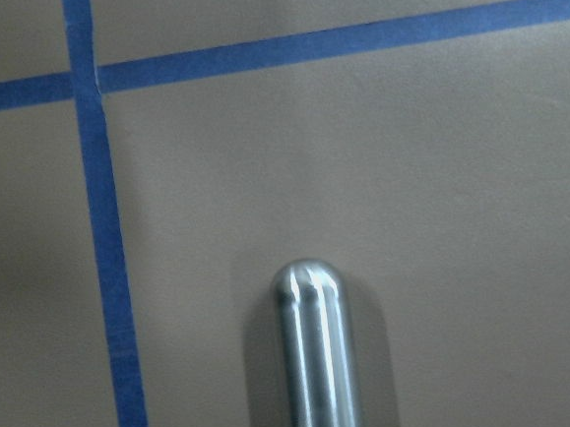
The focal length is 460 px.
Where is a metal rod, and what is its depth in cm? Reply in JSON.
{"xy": [311, 301], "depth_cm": 13.5}
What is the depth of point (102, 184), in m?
0.153
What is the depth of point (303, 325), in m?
0.135
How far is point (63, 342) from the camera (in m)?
0.151
